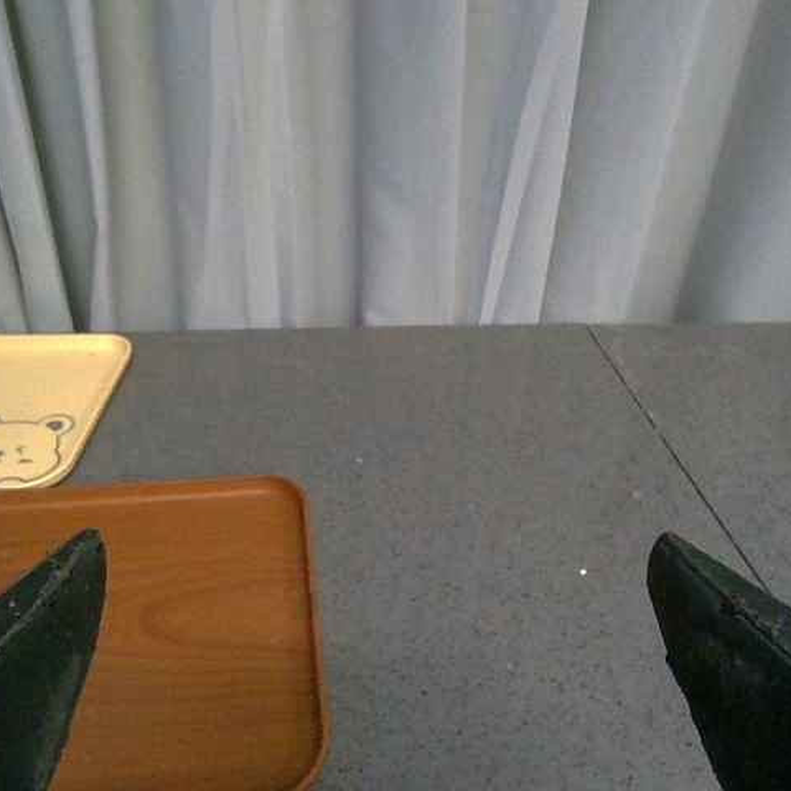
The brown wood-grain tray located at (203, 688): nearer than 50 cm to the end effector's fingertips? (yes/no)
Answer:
yes
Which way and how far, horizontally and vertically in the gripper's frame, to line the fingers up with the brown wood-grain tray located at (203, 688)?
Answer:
left: 7.2 cm, then down: 23.2 cm
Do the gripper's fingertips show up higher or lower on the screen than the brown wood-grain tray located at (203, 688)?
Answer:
higher
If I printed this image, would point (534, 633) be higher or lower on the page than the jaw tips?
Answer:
lower
